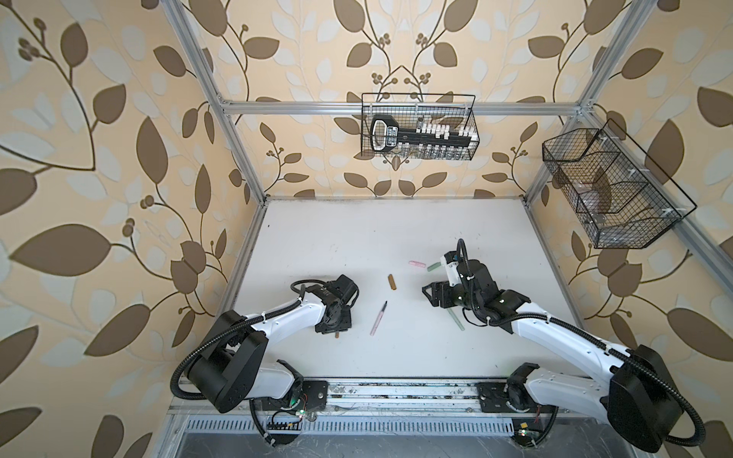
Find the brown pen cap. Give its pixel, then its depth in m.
(393, 284), 0.957 m
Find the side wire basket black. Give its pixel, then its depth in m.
(589, 166), 0.870 m
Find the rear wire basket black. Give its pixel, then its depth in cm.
(396, 125), 83.0 cm
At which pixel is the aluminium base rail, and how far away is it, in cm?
(355, 407), 73.8 cm
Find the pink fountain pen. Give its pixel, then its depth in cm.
(378, 320), 88.3 cm
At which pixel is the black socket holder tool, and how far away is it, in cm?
(424, 141), 85.5 cm
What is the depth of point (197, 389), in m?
0.440
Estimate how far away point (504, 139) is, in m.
1.034
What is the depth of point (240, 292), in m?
0.959
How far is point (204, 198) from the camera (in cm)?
91.8
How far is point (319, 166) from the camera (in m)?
1.138
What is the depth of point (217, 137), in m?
0.937
